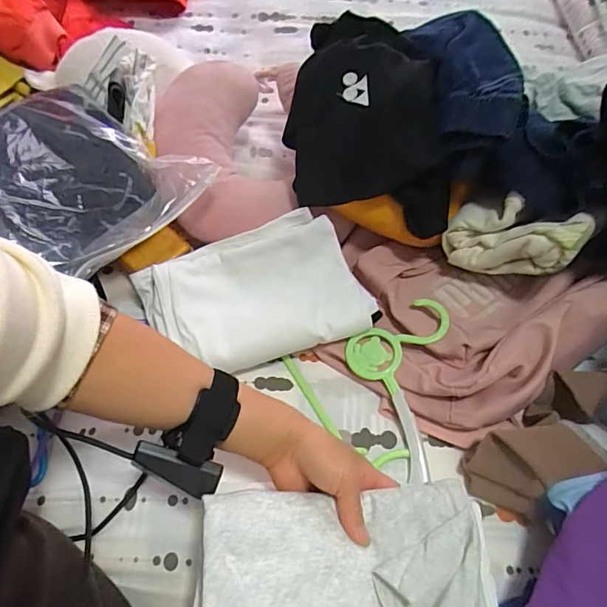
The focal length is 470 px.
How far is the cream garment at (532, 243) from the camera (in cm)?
50.1
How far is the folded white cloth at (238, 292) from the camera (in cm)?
49.7
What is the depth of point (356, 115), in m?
0.47
